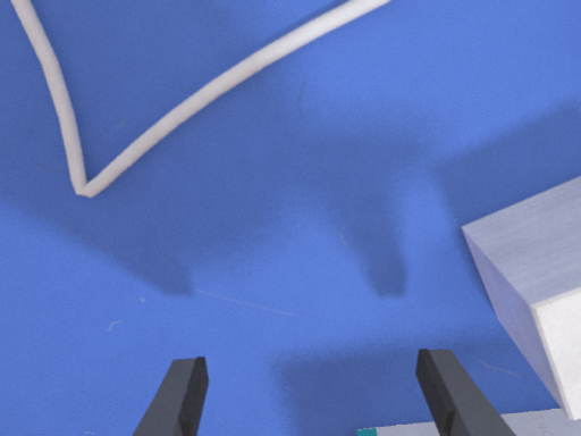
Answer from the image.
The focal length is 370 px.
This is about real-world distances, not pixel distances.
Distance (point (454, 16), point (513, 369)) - 120mm
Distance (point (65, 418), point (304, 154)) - 148mm
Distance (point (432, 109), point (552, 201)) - 41mm
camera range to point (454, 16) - 90mm
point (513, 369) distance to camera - 136mm
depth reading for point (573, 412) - 90mm
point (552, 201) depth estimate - 101mm
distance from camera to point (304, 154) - 105mm
